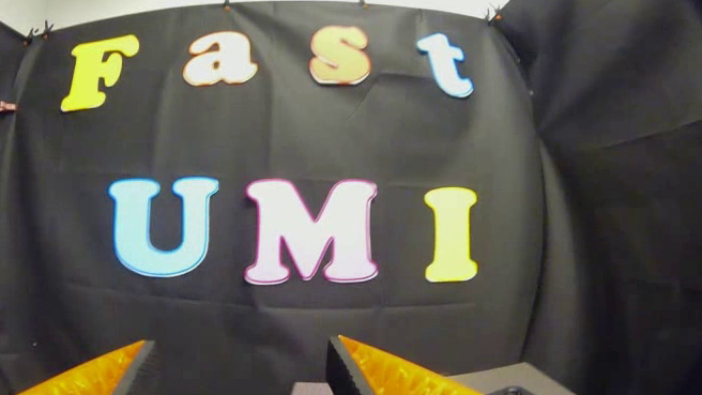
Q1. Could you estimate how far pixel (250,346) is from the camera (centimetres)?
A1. Around 82.7 centimetres

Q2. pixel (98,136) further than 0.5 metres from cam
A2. Yes

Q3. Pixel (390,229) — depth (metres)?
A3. Around 0.972 metres

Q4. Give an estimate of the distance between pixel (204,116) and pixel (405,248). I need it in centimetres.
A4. Around 72.5 centimetres

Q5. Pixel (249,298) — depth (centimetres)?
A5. Around 85.6 centimetres

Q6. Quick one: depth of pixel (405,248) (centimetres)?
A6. Around 96.7 centimetres

